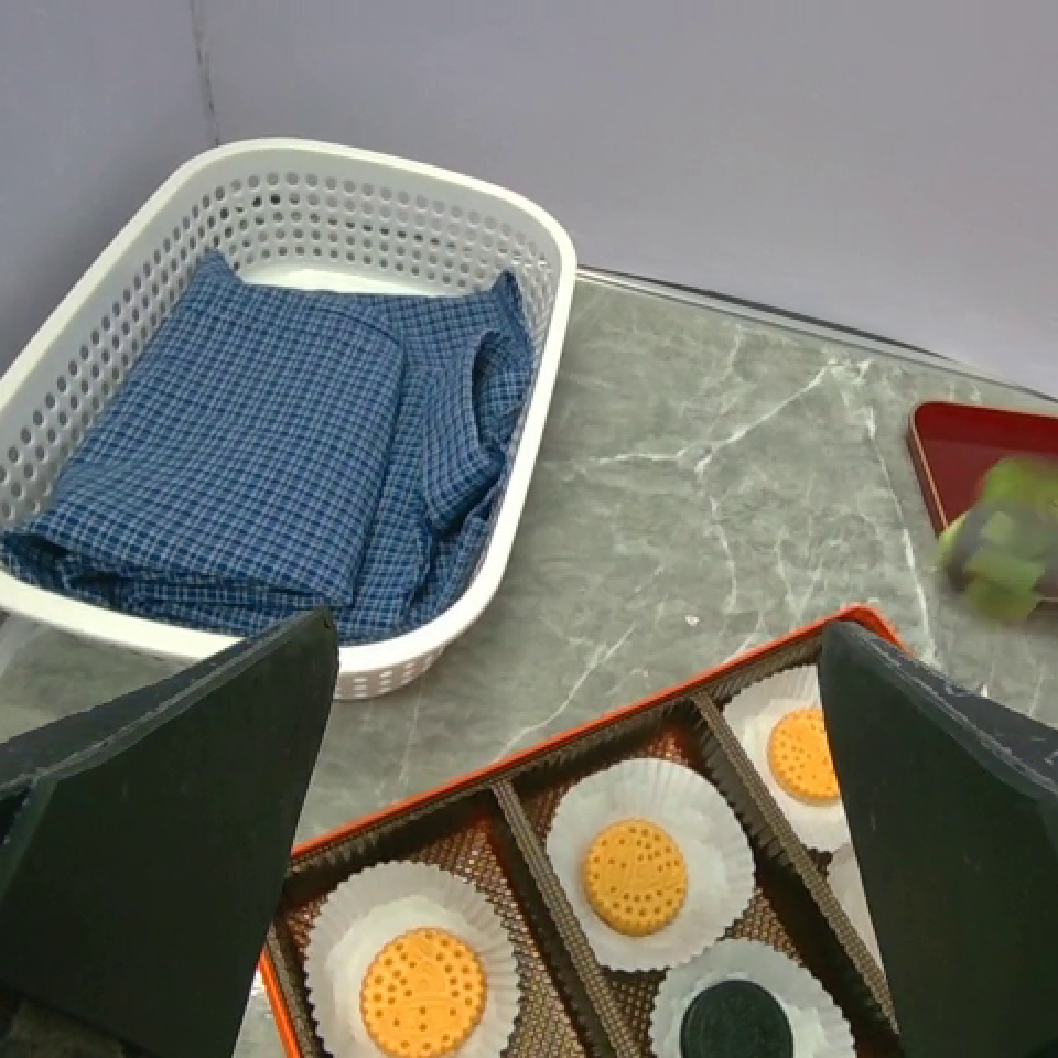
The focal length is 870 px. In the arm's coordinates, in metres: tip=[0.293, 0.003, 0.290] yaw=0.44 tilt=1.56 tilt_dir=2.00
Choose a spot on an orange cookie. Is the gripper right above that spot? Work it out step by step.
Orange cookie: pixel (424, 986)
Where the gripper would land: (459, 972)
Gap right in the image ≈ -0.013 m
Gap up in the image ≈ -0.006 m
Image right, in the arm's axes = (cos(yaw), sin(yaw)) = (cos(0.44), sin(0.44)) = (0.905, 0.426)
Image up, in the arm's axes = (-sin(yaw), cos(yaw)) = (-0.426, 0.905)
Move = gap right × image right + gap up × image up = -0.013 × (0.905, 0.426) + (-0.006) × (-0.426, 0.905) = (-0.009, -0.011) m
New position = tip + move = (0.293, 0.003) + (-0.009, -0.011) = (0.284, -0.008) m
Distance to move = √((-0.009)² + (-0.011)²) = 0.014 m
Lined up (within 0.02 m)? 0.014 < 0.02, so yes
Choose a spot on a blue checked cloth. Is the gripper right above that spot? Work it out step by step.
Blue checked cloth: pixel (300, 446)
Where the gripper would land: (459, 972)
Gap right in the image ≈ -0.112 m
Gap up in the image ≈ 0.234 m
Image right, in the arm's axes = (cos(yaw), sin(yaw)) = (cos(0.44), sin(0.44)) = (0.905, 0.426)
Image up, in the arm's axes = (-sin(yaw), cos(yaw)) = (-0.426, 0.905)
Move = gap right × image right + gap up × image up = -0.112 × (0.905, 0.426) + 0.234 × (-0.426, 0.905) = (-0.201, 0.164) m
New position = tip + move = (0.293, 0.003) + (-0.201, 0.164) = (0.092, 0.167) m
Distance to move = √((-0.201)² + 0.164²) = 0.259 m
Lined up (within 0.02 m)? 0.259 ≥ 0.02, so no
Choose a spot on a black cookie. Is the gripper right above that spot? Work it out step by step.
Black cookie: pixel (732, 1019)
Where the gripper would land: (459, 972)
Gap right in the image ≈ 0.115 m
Gap up in the image ≈ -0.012 m
Image right, in the arm's axes = (cos(yaw), sin(yaw)) = (cos(0.44), sin(0.44)) = (0.905, 0.426)
Image up, in the arm's axes = (-sin(yaw), cos(yaw)) = (-0.426, 0.905)
Move = gap right × image right + gap up × image up = 0.115 × (0.905, 0.426) + (-0.012) × (-0.426, 0.905) = (0.109, 0.038) m
New position = tip + move = (0.293, 0.003) + (0.109, 0.038) = (0.402, 0.041) m
Distance to move = √(0.109² + 0.038²) = 0.115 m
Lined up (within 0.02 m)? 0.115 ≥ 0.02, so no
